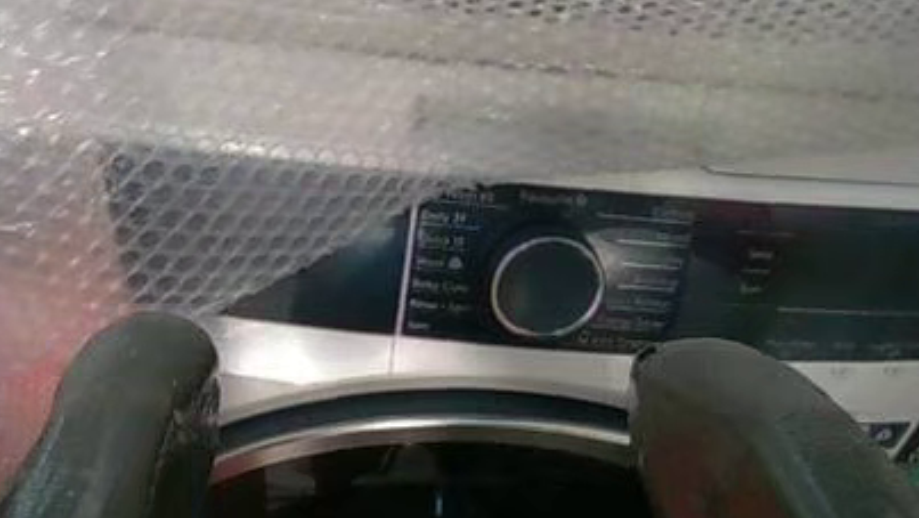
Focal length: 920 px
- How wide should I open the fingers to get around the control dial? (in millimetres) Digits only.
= 49
